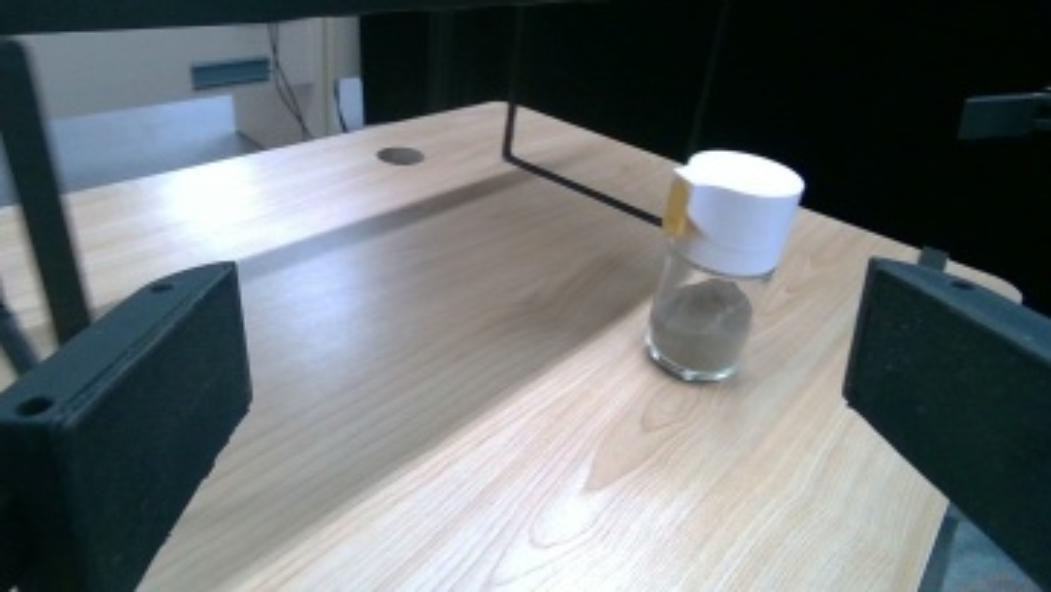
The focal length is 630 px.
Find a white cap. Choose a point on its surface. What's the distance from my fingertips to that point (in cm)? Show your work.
Where the fingertips would meet: pixel (529, 286), depth: about 11.4 cm
White cap: pixel (735, 190), depth: about 32.5 cm
Ahead = object depth - fingertip depth = 32.5 - 11.4 = 21.1 cm
Right of the fingertips: about 12.5 cm
Down from the fingertips: about -3.6 cm
Distance = sqrt(ahead^2 + right^2 + down^2) = sqrt(21.1^2 + 12.5^2 + (-3.6)^2) = 24.8 cm
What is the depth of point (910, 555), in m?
0.298
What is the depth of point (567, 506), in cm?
31.1
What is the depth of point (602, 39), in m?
1.332
